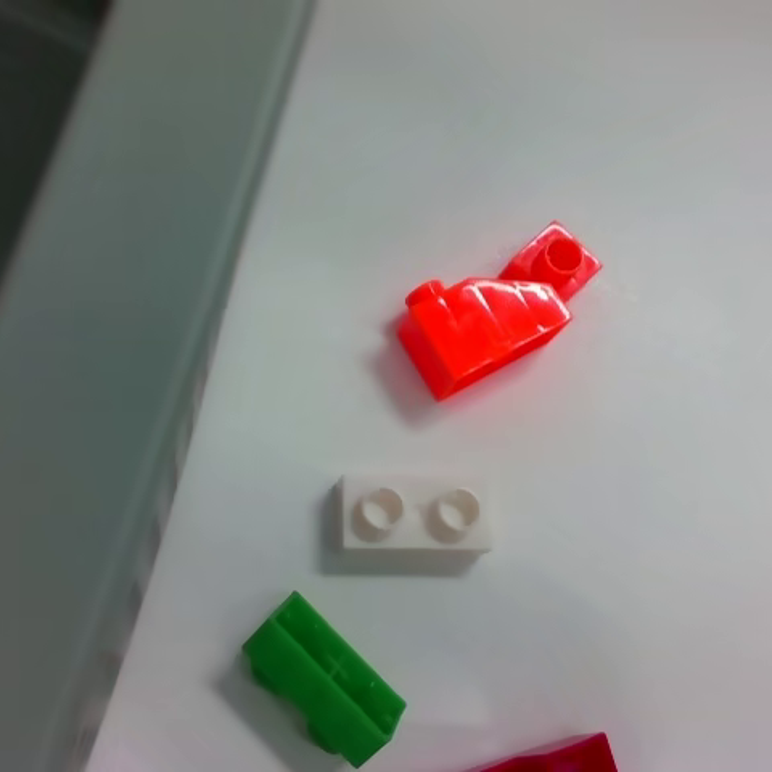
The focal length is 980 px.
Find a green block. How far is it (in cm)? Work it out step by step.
Location: (322, 693)
Endpoints: (297, 709), (356, 651)
Apparent size = sqrt((356 - 297)^2 + (709 - 651)^2) = 83 px
Physical size ≈ 1.6 cm
Depth = focal length * physical size / apparent size = 980 * 1.6 / 83 = 18.9 cm
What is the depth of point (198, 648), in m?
0.199
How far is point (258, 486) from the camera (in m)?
0.210
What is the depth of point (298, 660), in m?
0.189
